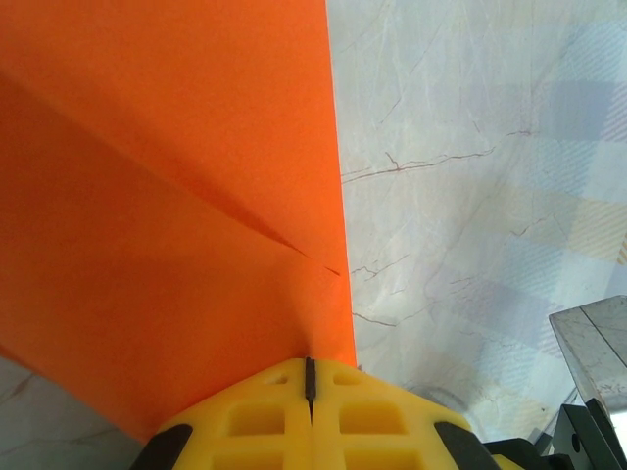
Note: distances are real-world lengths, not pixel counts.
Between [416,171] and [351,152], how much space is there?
3.0 centimetres

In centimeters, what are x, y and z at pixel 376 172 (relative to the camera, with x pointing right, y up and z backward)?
(1.7, 1.6, -9.6)

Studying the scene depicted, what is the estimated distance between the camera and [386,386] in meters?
0.076

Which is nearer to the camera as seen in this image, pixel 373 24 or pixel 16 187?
pixel 16 187

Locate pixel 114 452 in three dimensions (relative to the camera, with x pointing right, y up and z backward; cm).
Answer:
(-3.3, -3.7, -6.5)

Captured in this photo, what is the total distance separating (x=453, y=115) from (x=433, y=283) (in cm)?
5.7

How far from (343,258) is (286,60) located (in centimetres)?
4.6

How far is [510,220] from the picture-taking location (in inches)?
6.91

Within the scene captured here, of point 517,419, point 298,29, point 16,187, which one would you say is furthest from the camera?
point 517,419

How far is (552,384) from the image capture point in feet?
1.308

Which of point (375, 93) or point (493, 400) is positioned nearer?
point (375, 93)

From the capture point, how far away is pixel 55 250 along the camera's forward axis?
2.00 inches

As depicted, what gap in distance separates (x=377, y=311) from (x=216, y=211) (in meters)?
0.065

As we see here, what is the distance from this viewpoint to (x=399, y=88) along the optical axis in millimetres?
94

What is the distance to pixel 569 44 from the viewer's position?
170 millimetres

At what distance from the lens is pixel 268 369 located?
0.083m

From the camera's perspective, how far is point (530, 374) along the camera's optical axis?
0.303m
